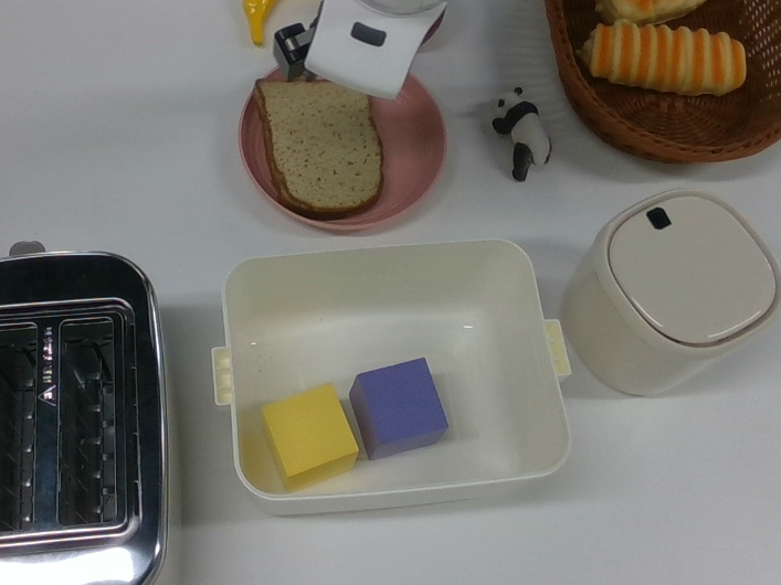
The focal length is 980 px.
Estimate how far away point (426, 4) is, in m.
0.601
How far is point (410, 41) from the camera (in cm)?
61.3
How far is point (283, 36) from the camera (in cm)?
71.8
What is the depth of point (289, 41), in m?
0.718
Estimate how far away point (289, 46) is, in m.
0.717
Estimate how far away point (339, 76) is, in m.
0.619
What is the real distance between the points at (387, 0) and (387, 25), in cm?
2.1
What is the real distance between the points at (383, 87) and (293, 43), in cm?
12.2
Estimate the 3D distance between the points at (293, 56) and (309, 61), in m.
0.101
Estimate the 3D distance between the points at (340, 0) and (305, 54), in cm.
11.4
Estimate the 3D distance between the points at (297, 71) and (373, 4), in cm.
16.3
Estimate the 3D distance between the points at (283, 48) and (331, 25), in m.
0.121
